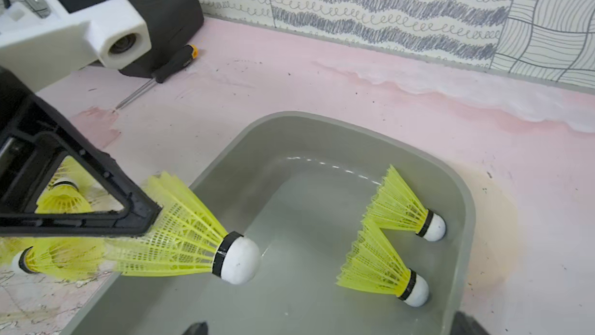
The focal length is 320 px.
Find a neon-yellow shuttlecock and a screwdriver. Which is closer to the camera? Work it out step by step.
Neon-yellow shuttlecock: pixel (376, 271), depth ≈ 27.6 cm
Screwdriver: pixel (186, 54), depth ≈ 55.2 cm
Compare the depths: 27.6 < 55.2
Answer: neon-yellow shuttlecock
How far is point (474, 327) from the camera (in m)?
0.087
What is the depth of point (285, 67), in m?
0.547
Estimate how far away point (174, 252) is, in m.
0.185
